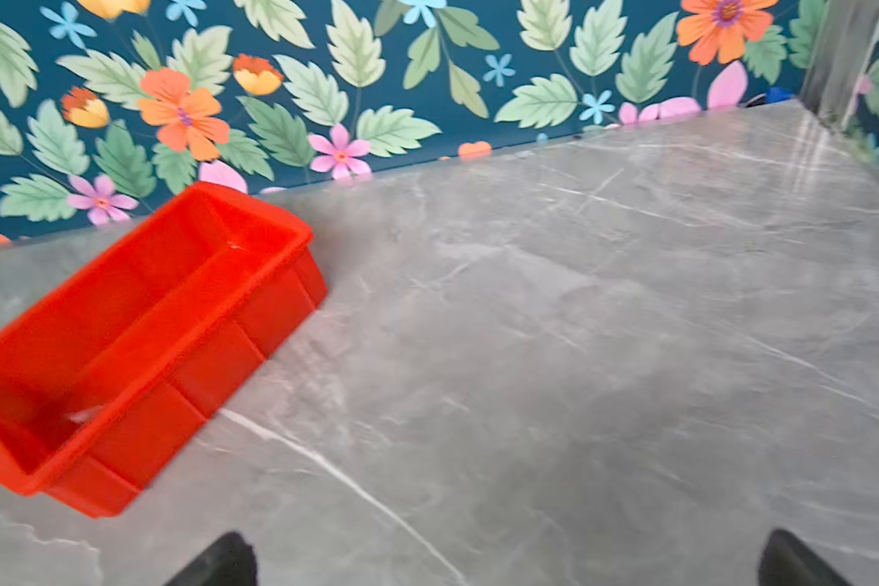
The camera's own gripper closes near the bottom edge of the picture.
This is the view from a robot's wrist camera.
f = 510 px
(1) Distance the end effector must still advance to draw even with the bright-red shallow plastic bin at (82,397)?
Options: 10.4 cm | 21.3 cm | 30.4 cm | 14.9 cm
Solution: 21.3 cm
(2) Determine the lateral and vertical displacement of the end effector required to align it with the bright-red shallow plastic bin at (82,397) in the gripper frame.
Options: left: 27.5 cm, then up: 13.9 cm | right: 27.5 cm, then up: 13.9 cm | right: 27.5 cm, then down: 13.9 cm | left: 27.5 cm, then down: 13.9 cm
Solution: left: 27.5 cm, then down: 13.9 cm
